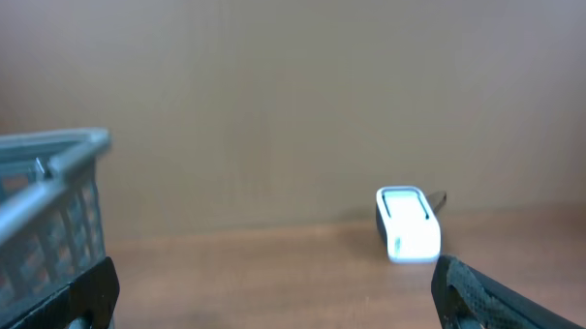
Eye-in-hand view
Operator: Operator check: the grey lattice basket located at 34,223 left or right of TCP?
Robot: Left.
Operator: From the tips of the fingers, how far forward along the approach axis is the grey lattice basket located at 34,223?
Robot: 7.3 centimetres.
